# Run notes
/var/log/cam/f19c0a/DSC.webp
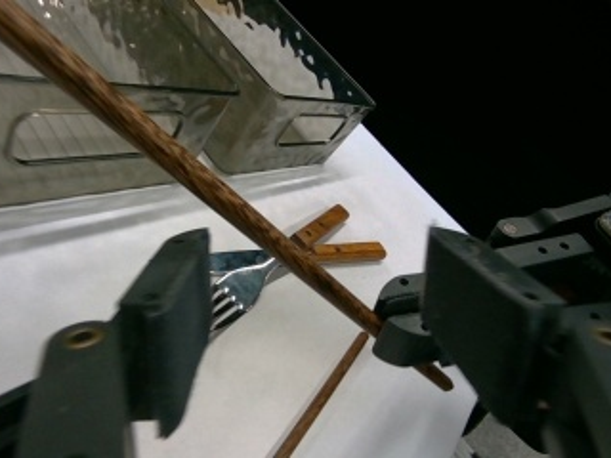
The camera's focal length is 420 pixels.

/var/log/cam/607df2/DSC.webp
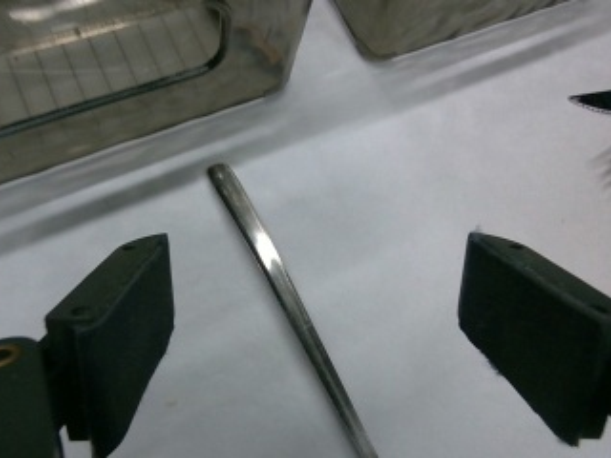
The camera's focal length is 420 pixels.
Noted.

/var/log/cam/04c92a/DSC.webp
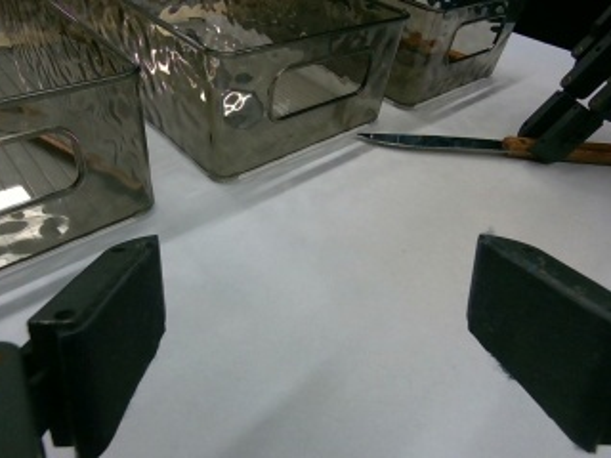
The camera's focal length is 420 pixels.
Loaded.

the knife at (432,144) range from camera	11.8 inches
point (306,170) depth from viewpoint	10.4 inches
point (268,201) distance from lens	9.3 inches
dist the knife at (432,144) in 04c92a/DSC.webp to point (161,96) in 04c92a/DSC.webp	7.3 inches
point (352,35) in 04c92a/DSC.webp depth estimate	9.5 inches
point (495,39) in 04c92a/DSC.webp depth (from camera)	14.9 inches
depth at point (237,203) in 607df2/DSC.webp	6.3 inches
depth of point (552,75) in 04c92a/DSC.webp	17.7 inches
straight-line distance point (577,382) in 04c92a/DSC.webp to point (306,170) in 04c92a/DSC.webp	8.2 inches
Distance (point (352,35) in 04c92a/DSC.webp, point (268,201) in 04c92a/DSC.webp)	4.2 inches
